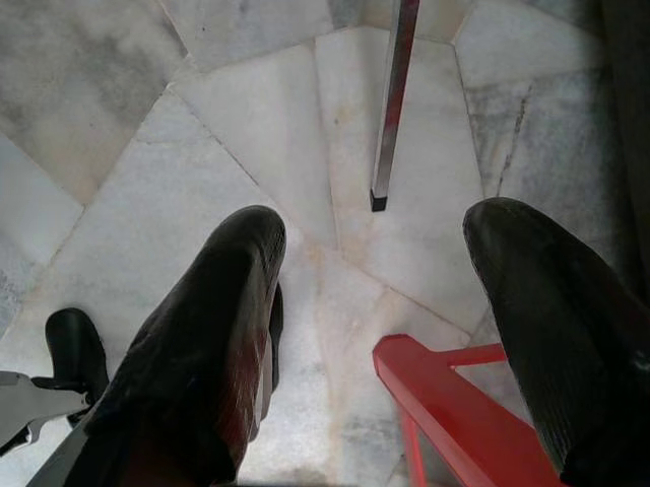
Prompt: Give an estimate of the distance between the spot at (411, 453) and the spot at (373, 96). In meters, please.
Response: It comes to 0.523m.

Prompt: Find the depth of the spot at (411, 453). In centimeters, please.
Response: Its depth is about 52.3cm.

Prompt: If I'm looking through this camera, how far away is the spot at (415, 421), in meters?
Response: Estimated at 0.491m.

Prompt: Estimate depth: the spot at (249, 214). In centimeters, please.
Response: It's roughly 9.4cm from the lens.

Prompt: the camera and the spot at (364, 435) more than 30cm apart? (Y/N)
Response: Y.

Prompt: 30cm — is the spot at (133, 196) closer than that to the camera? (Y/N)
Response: N.

